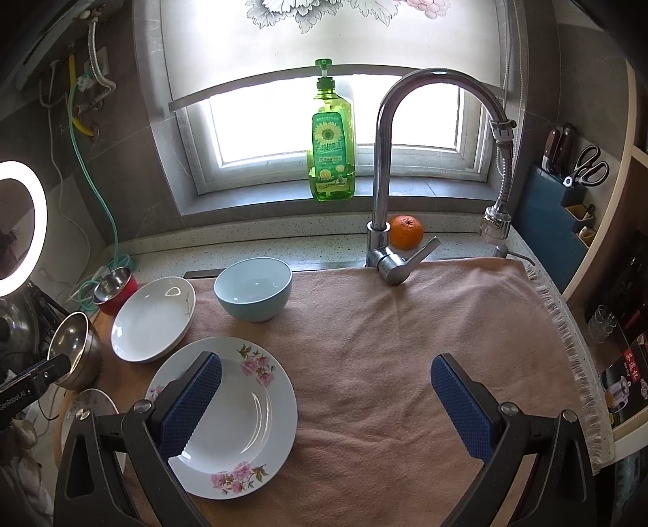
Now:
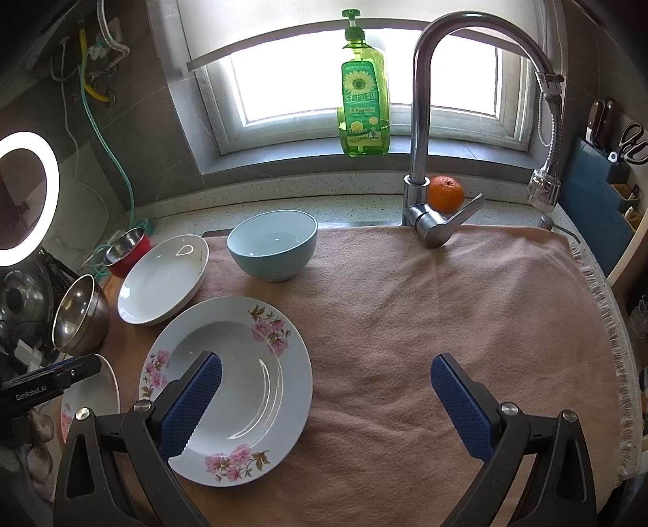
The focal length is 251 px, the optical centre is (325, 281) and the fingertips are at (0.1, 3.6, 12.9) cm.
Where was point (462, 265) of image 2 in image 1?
[420, 300]
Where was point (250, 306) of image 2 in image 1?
[238, 345]
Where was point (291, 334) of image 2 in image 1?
[276, 368]
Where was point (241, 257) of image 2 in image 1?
[228, 304]
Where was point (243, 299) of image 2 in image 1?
[230, 339]
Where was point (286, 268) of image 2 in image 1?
[267, 311]
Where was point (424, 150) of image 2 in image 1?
[384, 200]
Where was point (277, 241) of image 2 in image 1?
[257, 285]
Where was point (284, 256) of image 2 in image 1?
[265, 302]
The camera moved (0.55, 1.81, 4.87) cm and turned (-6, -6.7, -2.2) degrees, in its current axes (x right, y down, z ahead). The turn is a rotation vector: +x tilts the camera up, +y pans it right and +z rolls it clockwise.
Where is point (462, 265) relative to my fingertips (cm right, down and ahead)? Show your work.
In image 1: (420, 300)
Lens distortion: too large to triangulate
Depth ≈ 28.2 cm
Right of the camera ≈ 17.3 cm
Down from the camera ≈ -2.0 cm
Offset = (right, down, depth) - fingertips = (17.3, -2.0, 28.2) - (0.1, 3.6, 12.9) = (17.2, -5.6, 15.3) cm
Would closing now pinch that exact spot? no
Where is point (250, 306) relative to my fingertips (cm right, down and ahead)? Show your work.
In image 1: (238, 345)
Lens distortion: too large to triangulate
Depth ≈ 26.0 cm
Right of the camera ≈ -8.1 cm
Down from the camera ≈ 2.6 cm
Offset = (right, down, depth) - fingertips = (-8.1, 2.6, 26.0) - (0.1, 3.6, 12.9) = (-8.2, -1.0, 13.1) cm
Would closing now pinch that exact spot? no
